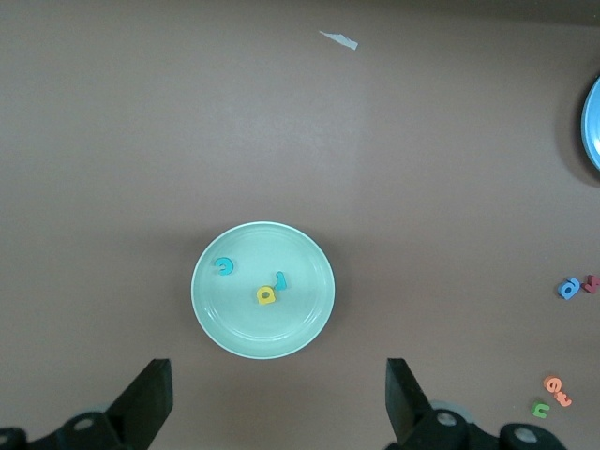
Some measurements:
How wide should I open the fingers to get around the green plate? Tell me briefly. Roughly 19.7 cm.
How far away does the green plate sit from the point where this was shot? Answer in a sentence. I'd say 53.0 cm.
